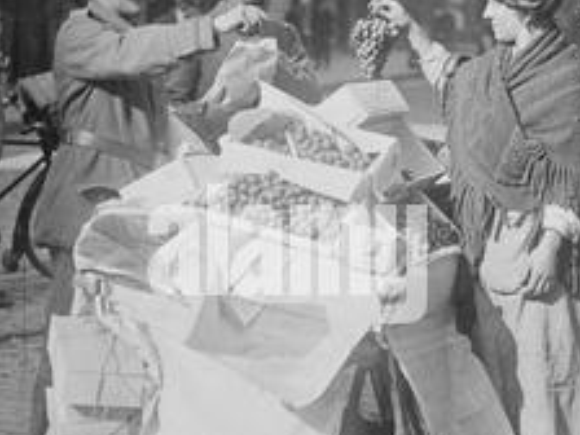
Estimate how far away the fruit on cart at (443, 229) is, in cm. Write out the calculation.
Edges: (439, 210), (439, 249)
Actual size: about 12.3 cm
Size in pixels = 249 - 210 = 39 px
Focal length: about 1520 px
Depth = focal length * actual size / size in pixels = 1520 * 12.3 / 39 = 479.4 cm
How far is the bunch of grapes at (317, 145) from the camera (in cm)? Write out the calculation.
Edges: (252, 131), (369, 162)
Actual size: about 36.8 cm
Size in pixels = sqrt((369 - 252)^2 + (162 - 131)^2) = 121 px
Depth = focal length * actual size / size in pixels = 1520 * 36.8 / 121 = 462.3 cm
